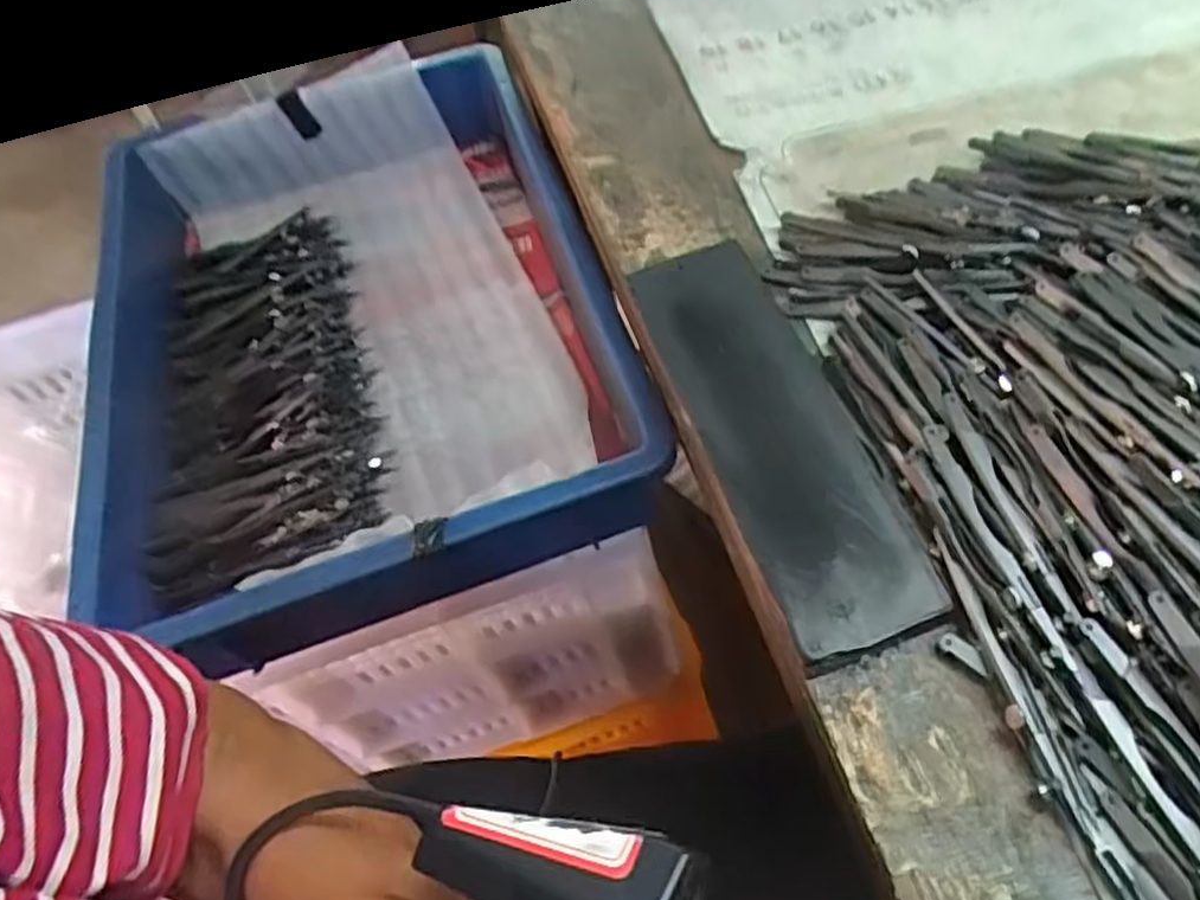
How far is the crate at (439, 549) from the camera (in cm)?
51.2
